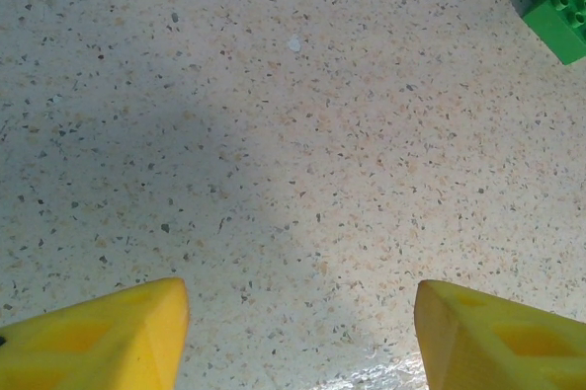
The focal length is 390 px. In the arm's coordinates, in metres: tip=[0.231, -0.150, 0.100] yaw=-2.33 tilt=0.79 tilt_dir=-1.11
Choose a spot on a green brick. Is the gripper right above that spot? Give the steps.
Green brick: at (559, 17)
Where the gripper would land: (237, 281)
Offset right in the image ≈ 0.202 m
Offset up in the image ≈ 0.167 m
Image right, in the arm's axes = (cos(yaw), sin(yaw)) = (cos(-2.33), sin(-2.33)) = (-0.688, -0.725)
Image up, in the arm's axes = (-sin(yaw), cos(yaw)) = (0.725, -0.688)
Move = offset right × image right + offset up × image up = 0.202 × (-0.688, -0.725) + 0.167 × (0.725, -0.688) = (-0.018, -0.261) m
Goal = tip + move = (0.231, -0.150) + (-0.018, -0.261) = (0.213, -0.411) m
Length of the move = √((-0.018)² + (-0.261)²) = 0.262 m
Lined up (within 0.02 m)? 0.262 ≥ 0.02, so no
